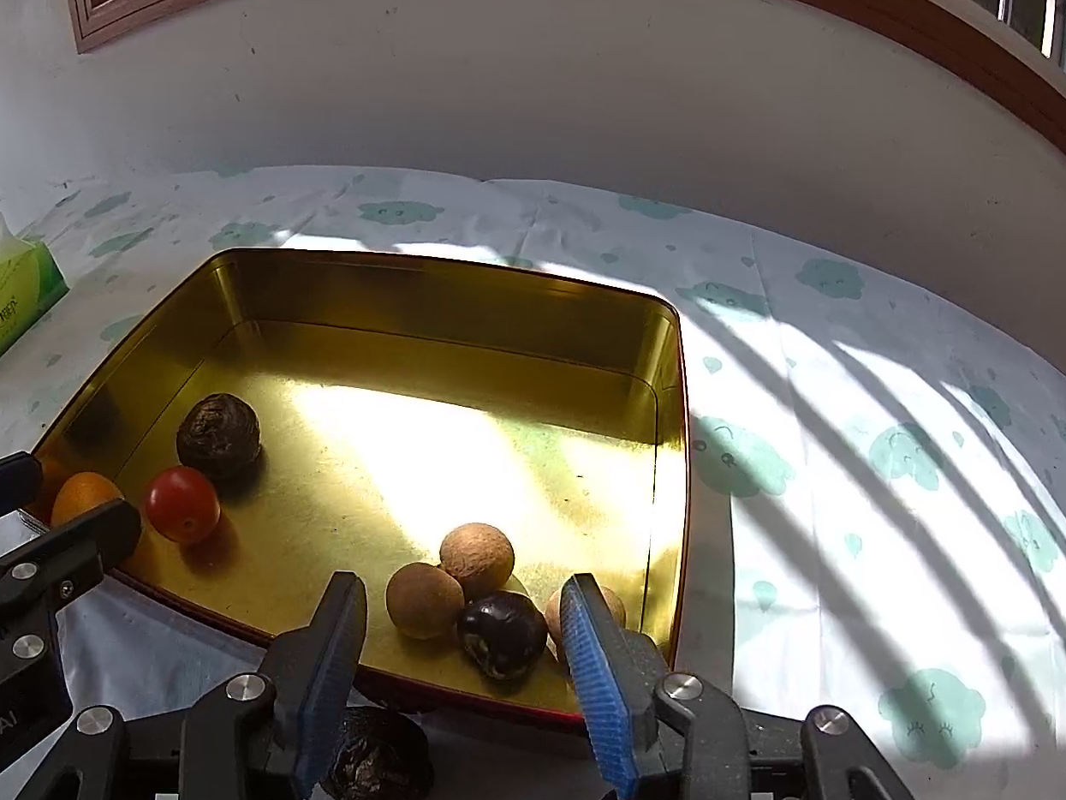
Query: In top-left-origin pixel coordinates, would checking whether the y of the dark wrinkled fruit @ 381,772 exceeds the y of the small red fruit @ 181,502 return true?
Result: yes
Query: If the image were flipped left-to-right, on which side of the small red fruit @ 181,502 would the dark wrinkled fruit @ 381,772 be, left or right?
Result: left
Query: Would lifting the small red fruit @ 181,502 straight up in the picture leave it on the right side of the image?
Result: no
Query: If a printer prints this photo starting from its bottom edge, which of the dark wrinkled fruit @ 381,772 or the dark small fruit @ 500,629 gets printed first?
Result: the dark wrinkled fruit
